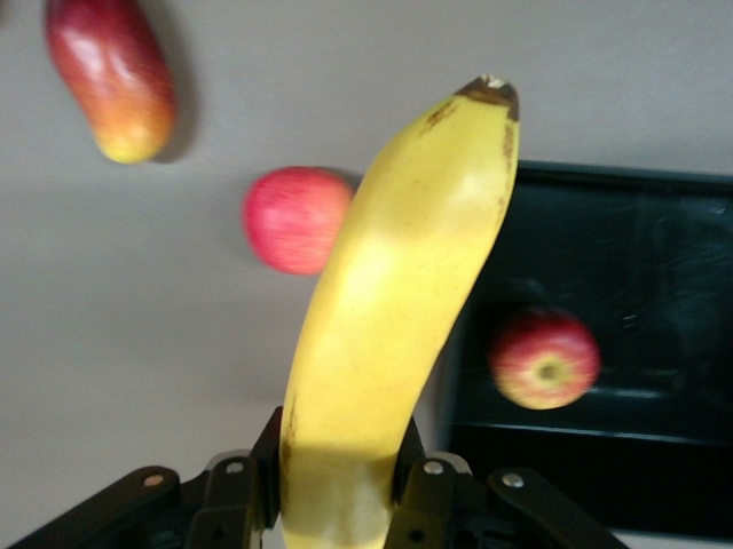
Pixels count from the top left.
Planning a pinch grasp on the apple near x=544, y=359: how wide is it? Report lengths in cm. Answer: 7.7 centimeters
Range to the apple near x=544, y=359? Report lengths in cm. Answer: 30.6 centimeters
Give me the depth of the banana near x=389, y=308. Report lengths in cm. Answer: 11.0 centimeters
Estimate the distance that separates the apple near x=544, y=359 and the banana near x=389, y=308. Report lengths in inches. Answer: 9.1 inches
